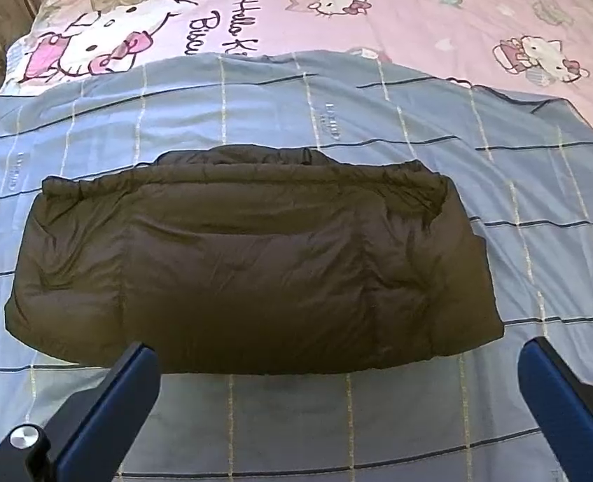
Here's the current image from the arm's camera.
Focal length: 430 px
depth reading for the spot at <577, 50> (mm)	776
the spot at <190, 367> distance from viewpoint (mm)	476
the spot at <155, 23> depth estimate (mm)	853
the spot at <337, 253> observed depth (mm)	470
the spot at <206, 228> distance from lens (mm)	478
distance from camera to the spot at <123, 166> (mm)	677
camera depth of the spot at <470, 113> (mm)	688
